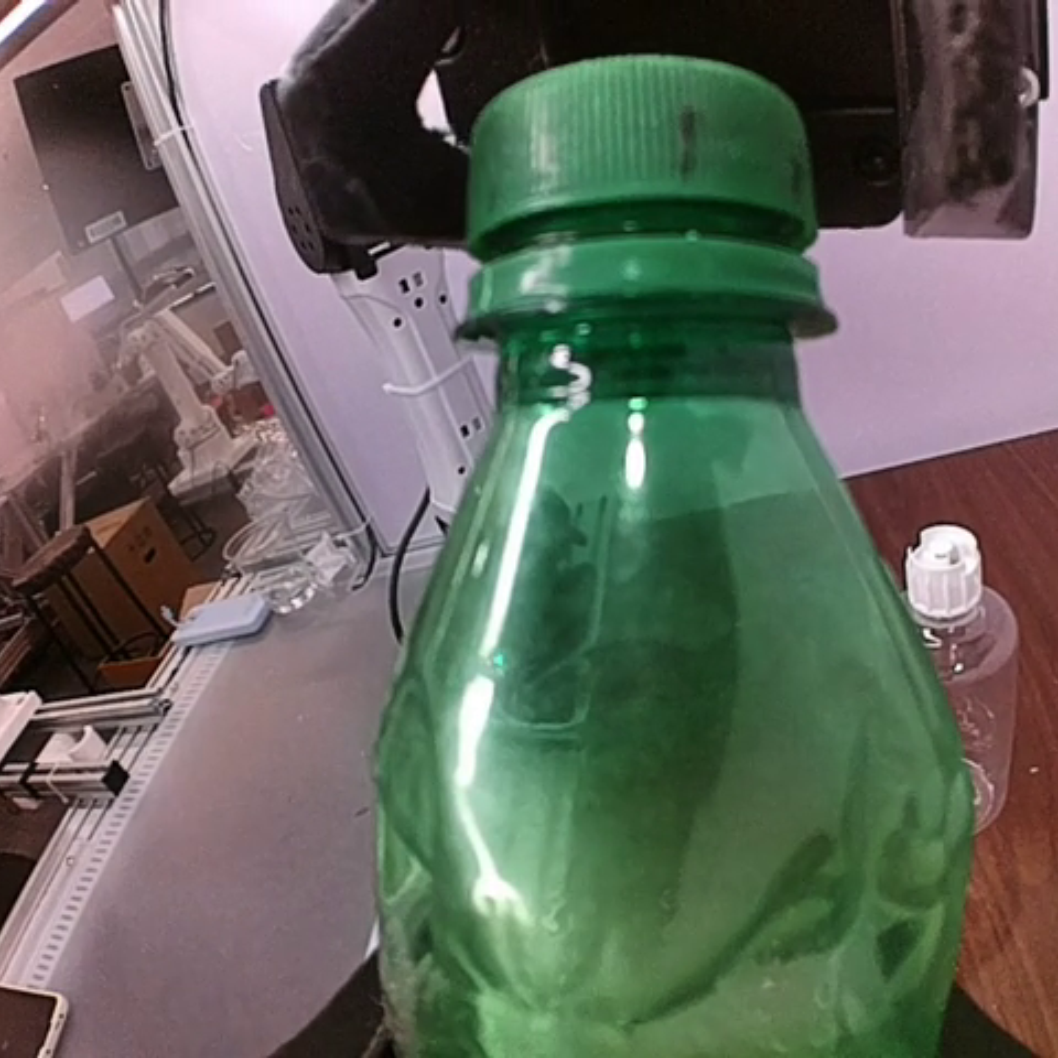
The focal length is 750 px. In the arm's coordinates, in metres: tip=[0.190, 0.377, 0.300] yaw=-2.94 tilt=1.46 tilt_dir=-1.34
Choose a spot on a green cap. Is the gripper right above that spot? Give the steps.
Green cap: at (633, 175)
Going straight down, the gripper lands at: (648, 924)
Gap right in the picture ≈ 0.022 m, ignoring height (the point only appears left of the landing spot because of the viewpoint)
Gap up in the picture ≈ 0.014 m
Picture right, in the arm's axes = (cos(yaw), sin(yaw)) = (cos(-2.94), sin(-2.94)) = (-0.980, -0.200)
Picture up, in the arm's axes = (-sin(yaw), cos(yaw)) = (0.200, -0.980)
Move = gap right × picture right + gap up × picture up = 0.022 × (-0.980, -0.200) + 0.014 × (0.200, -0.980) = (-0.019, -0.018) m
New position = tip + move = (0.190, 0.377) + (-0.019, -0.018) = (0.171, 0.359) m
Distance to move = √((-0.019)² + (-0.018)²) = 0.026 m
Lined up (within 0.02 m)? 0.026 ≥ 0.02, so no
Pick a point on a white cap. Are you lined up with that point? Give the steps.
White cap: at (942, 563)
Going straight down, the gripper lands at: (648, 924)
Gap right in the picture ≈ 0.099 m
Gap up in the picture ≈ 0.192 m
Picture right, in the arm's axes = (cos(yaw), sin(yaw)) = (cos(-2.94), sin(-2.94)) = (-0.980, -0.200)
Picture up, in the arm's axes = (-sin(yaw), cos(yaw)) = (0.200, -0.980)
Move = gap right × picture right + gap up × picture up = 0.099 × (-0.980, -0.200) + 0.192 × (0.200, -0.980) = (-0.059, -0.208) m
New position = tip + move = (0.190, 0.377) + (-0.059, -0.208) = (0.131, 0.169) m
Distance to move = √((-0.059)² + (-0.208)²) = 0.216 m
Lined up (within 0.02 m)? 0.216 ≥ 0.02, so no
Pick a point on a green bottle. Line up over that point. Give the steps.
Green bottle: at (677, 825)
Going straight down, the gripper lands at: (648, 924)
Gap right in the picture ≈ 0.015 m
Gap up in the picture ≈ -0.018 m, ignoring height (the point only appears above the landing spot because of the viewpoint)
Picture right, in the arm's axes = (cos(yaw), sin(yaw)) = (cos(-2.94), sin(-2.94)) = (-0.980, -0.200)
Picture up, in the arm's axes = (-sin(yaw), cos(yaw)) = (0.200, -0.980)
Move = gap right × picture right + gap up × picture up = 0.015 × (-0.980, -0.200) + (-0.018) × (0.200, -0.980) = (-0.018, 0.015) m
New position = tip + move = (0.190, 0.377) + (-0.018, 0.015) = (0.172, 0.392) m
Distance to move = √((-0.018)² + 0.015²) = 0.023 m
Lined up before the move (within 0.02 m)? 0.023 ≥ 0.02, so no
